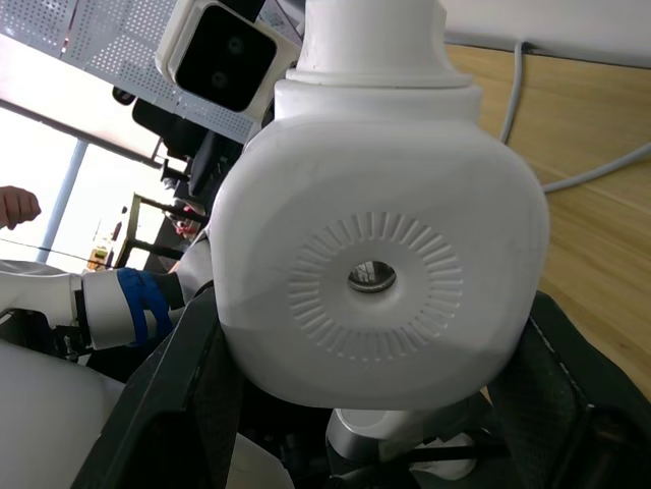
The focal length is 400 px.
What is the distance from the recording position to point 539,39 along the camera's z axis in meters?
0.41

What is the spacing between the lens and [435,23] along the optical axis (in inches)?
2.55

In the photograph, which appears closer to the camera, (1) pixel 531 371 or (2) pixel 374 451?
(1) pixel 531 371

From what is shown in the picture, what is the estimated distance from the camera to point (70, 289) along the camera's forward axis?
305 millimetres

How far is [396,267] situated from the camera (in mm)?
68

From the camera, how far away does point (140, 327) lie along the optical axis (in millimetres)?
318

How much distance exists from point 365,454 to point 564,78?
0.42 m

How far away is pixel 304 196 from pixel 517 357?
52 mm

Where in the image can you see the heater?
(377, 265)

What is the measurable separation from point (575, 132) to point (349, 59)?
0.37 metres

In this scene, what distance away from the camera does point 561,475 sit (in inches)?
2.46

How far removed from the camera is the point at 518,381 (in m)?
0.07

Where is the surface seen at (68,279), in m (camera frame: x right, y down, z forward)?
(-0.204, 0.030, 0.312)

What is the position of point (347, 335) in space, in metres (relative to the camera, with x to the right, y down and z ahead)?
(0.004, 0.017, 0.072)

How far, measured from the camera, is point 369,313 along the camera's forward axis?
0.07 m

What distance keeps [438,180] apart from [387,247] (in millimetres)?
14

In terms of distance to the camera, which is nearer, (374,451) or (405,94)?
(405,94)

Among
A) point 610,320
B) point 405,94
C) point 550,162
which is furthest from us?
point 550,162
